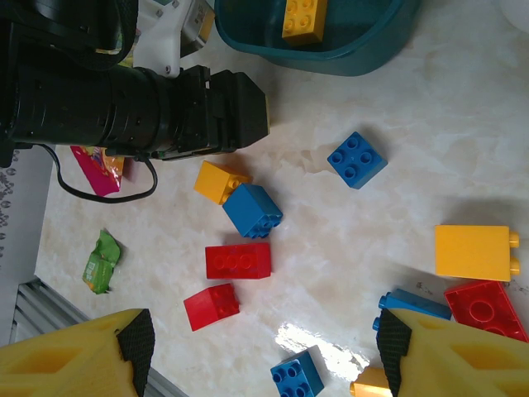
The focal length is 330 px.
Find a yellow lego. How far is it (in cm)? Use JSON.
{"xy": [220, 180], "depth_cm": 30.7}
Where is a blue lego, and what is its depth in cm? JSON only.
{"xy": [252, 208], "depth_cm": 28.4}
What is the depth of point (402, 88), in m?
0.251
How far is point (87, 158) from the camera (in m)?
0.444
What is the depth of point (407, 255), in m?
0.241
